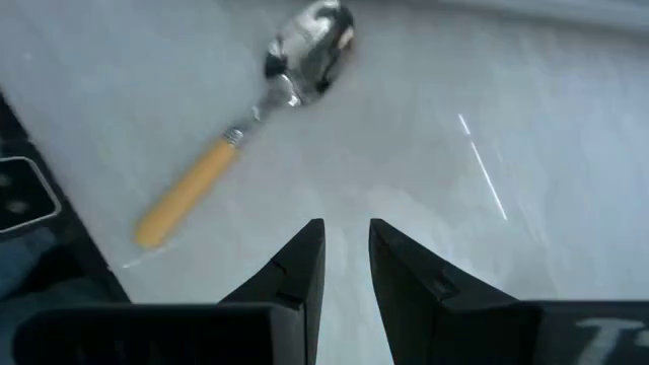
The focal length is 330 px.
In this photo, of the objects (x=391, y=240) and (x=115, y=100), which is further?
(x=115, y=100)

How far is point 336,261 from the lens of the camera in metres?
0.211

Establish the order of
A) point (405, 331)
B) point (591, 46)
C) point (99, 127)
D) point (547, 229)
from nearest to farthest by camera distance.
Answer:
point (405, 331) → point (591, 46) → point (547, 229) → point (99, 127)

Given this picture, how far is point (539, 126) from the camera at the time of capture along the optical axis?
178 mm

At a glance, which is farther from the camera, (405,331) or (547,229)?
(547,229)

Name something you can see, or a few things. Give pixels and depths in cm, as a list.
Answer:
- counter [507,121]: 18.0 cm
- spoon [244,124]: 20.2 cm

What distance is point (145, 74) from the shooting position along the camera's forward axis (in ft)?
0.670

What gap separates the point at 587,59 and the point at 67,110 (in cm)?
31.0

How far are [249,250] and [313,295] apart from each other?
0.153 m

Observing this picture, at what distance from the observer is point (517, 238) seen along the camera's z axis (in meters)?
0.192

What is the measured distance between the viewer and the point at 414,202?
0.645 ft

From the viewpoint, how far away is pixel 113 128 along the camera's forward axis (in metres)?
0.215

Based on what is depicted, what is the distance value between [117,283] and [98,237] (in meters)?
0.036

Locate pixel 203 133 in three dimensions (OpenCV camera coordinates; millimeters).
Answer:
(-75, -30, 207)

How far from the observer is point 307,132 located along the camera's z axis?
0.197 meters

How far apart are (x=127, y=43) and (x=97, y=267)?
0.515 ft

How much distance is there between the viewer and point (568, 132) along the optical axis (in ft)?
0.580

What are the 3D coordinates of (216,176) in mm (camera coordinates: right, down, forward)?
(-67, -3, 209)
